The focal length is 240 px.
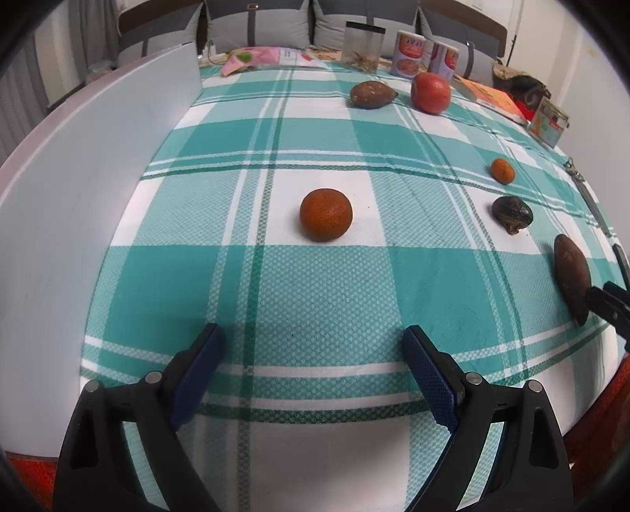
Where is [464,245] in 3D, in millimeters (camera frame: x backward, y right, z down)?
(-152, 111, -11)

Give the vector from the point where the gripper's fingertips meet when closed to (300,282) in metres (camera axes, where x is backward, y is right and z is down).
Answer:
(-0.004, -0.006, -0.023)

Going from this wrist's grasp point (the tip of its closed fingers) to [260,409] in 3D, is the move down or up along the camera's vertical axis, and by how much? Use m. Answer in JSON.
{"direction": "down", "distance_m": 0.035}

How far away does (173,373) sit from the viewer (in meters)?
0.070

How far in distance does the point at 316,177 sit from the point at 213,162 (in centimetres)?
9.6

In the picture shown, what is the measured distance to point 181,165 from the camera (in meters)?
0.191

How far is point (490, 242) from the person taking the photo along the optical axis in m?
0.156

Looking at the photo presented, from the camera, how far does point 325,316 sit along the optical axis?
0.406 feet

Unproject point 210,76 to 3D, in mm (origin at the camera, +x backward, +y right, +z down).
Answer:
(-373, -216, -394)

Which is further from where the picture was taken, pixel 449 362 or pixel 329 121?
pixel 329 121

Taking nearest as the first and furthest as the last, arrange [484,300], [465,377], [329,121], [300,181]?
1. [465,377]
2. [484,300]
3. [300,181]
4. [329,121]

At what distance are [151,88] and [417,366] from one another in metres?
0.332

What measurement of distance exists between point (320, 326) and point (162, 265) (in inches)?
4.19

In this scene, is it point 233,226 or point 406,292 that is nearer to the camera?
point 406,292

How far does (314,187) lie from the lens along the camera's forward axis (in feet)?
0.577

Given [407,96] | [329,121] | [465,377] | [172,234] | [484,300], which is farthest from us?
[407,96]

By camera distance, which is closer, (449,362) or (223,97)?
(449,362)

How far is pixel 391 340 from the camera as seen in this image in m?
0.117

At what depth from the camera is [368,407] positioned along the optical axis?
99 mm

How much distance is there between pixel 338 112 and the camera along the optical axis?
0.253m

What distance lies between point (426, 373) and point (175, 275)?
0.144 meters

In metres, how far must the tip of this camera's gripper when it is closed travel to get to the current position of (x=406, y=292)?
0.057

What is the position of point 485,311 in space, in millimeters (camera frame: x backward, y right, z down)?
(-125, 112, 32)

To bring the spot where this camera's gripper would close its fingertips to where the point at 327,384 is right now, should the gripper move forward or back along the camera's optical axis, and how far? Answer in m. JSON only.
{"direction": "back", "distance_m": 0.026}

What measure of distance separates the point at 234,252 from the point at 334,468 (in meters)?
0.132

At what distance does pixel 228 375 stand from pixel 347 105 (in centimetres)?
31.7

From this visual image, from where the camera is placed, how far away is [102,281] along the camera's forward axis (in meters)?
0.126
